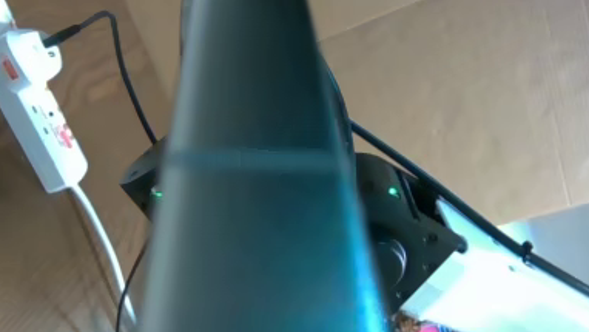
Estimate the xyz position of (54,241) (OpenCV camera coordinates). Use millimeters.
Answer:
(-230, 72, 454)

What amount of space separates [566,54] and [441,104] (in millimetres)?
187

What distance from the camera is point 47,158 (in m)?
0.46

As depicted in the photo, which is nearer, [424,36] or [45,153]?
[45,153]

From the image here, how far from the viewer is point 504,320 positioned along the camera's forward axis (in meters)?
0.28

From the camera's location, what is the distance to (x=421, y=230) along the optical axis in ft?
0.83

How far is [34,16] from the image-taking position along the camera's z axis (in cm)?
55.1

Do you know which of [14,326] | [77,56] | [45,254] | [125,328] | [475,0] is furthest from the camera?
[475,0]

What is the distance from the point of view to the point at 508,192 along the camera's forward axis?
0.87 m

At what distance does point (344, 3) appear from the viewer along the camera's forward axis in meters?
0.82

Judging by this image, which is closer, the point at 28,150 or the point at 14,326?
the point at 14,326

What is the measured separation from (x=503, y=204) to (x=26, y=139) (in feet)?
2.44

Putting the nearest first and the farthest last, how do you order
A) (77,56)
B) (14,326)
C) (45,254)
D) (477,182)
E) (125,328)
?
1. (14,326)
2. (45,254)
3. (125,328)
4. (77,56)
5. (477,182)

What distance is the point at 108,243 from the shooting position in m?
0.52

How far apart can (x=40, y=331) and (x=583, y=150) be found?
0.82 m

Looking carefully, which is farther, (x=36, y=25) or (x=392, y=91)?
(x=392, y=91)

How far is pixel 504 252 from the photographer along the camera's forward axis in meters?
0.28

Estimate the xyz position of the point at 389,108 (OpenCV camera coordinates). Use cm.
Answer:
(15.3, -9.3, 85.5)

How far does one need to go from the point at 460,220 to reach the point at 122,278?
0.41 m

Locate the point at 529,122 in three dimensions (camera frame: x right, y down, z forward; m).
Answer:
(0.367, -0.067, 0.840)

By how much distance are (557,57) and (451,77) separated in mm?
151

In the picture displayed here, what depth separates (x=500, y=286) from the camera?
272 mm

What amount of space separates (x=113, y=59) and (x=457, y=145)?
1.848ft
